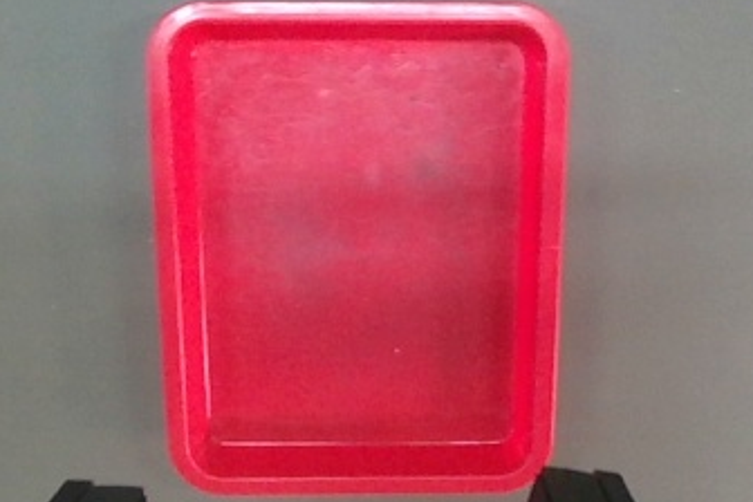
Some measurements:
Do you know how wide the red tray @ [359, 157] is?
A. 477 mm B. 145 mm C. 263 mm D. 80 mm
C. 263 mm

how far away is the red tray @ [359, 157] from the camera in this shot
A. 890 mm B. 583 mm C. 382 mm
B. 583 mm

